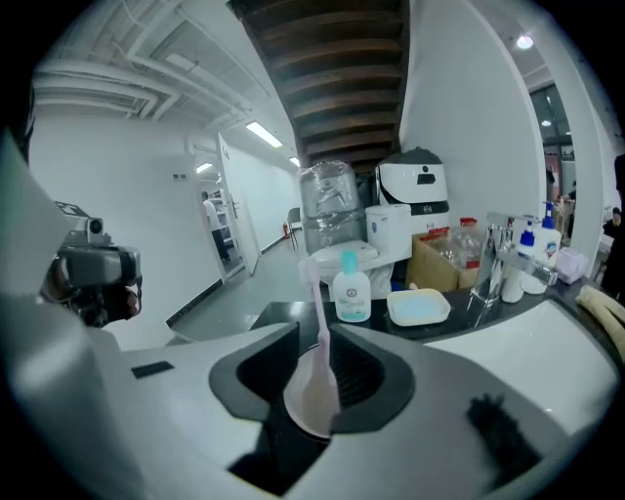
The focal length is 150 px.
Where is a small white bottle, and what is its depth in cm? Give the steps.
Pixel: (350, 285)
Edge pixels: (333, 286), (370, 286)
Apparent size = 370 − 333 = 37 px
Real size ≈ 6.0 cm
Distance = focal length × real size ÷ apparent size = 150 × 6.0 ÷ 37 = 24.3 cm
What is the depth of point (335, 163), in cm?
109.8
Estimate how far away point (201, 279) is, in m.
1.554
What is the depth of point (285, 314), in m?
0.304
